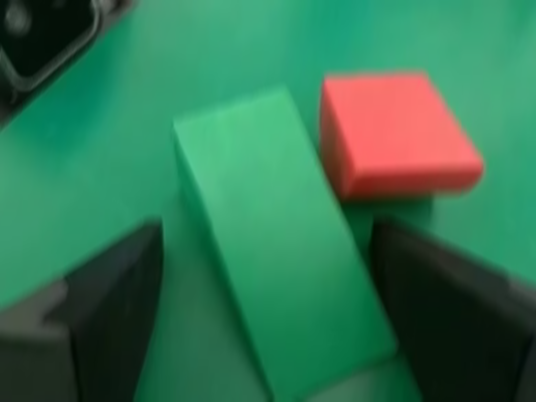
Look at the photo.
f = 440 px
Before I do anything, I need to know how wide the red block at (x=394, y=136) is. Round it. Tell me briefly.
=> It's about 3 centimeters across.
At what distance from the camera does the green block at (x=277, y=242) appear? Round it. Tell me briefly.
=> Roughly 10 centimeters.
